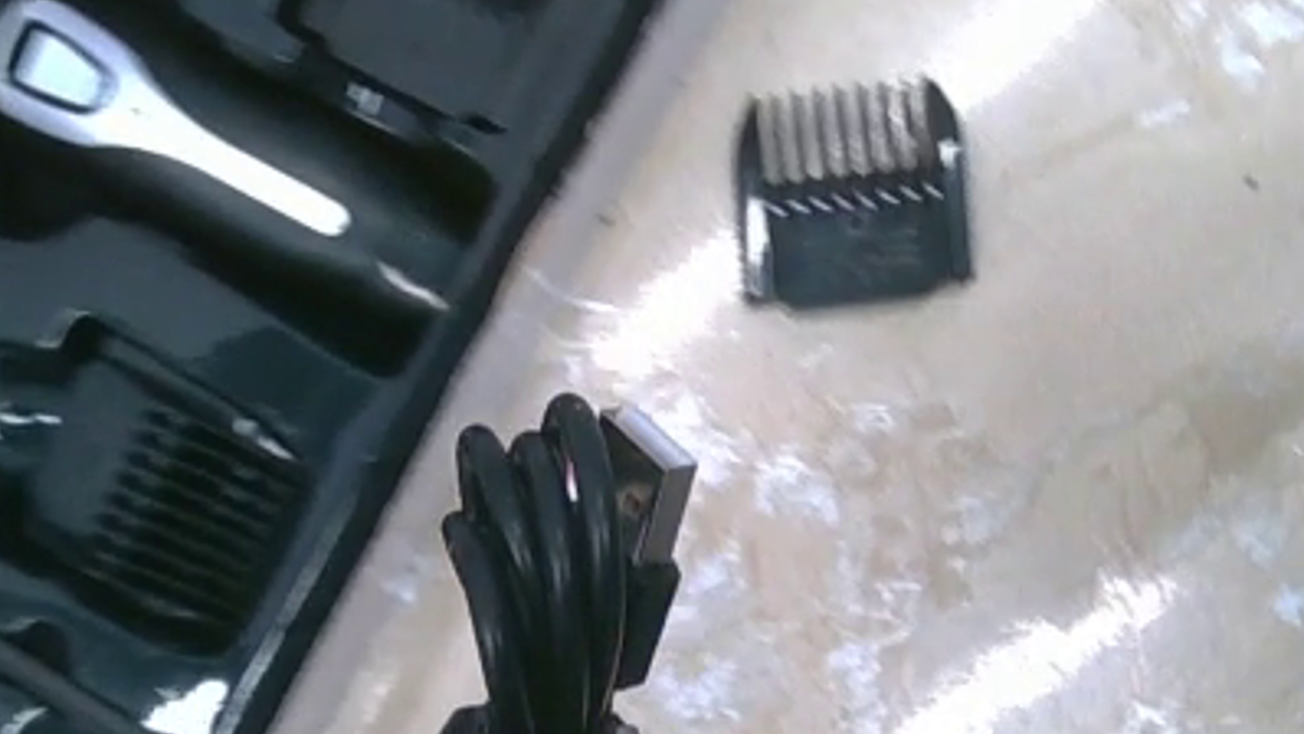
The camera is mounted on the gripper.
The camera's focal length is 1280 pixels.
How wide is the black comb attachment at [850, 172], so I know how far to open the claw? about 4.9 cm
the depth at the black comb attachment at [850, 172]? about 27.9 cm
